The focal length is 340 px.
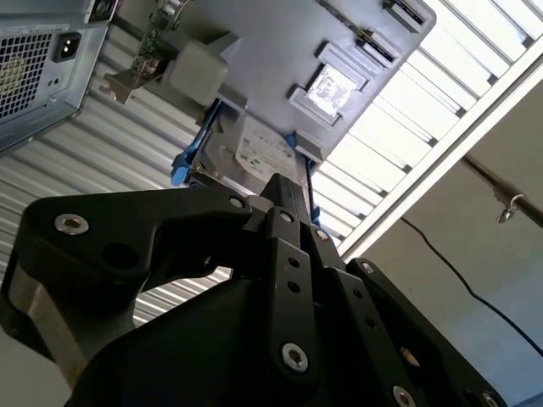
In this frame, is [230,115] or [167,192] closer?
[167,192]

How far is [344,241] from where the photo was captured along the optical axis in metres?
0.442

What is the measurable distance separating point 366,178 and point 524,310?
1983 millimetres

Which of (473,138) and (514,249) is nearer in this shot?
(473,138)

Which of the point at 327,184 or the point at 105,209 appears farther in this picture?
the point at 327,184

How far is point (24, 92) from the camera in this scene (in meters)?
0.264

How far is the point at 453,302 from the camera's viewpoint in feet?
5.783

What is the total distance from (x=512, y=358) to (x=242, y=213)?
8.436 ft

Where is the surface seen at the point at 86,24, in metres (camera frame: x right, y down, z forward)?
(-0.147, -0.143, 0.265)

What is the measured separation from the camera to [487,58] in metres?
0.324

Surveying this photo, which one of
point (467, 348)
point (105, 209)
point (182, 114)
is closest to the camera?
point (105, 209)

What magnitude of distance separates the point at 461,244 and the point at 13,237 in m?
1.639

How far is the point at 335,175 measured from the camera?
39.1cm

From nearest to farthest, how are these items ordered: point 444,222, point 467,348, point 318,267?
1. point 318,267
2. point 444,222
3. point 467,348

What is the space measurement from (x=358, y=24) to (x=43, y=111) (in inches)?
11.72

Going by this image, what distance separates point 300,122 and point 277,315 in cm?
30.3

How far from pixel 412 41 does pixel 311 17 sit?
97 mm

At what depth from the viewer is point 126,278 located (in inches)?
2.55

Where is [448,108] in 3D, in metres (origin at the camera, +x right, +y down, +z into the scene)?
(0.187, -0.099, 0.351)

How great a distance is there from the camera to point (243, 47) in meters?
0.315

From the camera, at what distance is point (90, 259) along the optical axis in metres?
0.064

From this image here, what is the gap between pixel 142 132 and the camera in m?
0.367

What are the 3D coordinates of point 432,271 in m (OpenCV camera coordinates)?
(0.787, 0.336, 1.626)
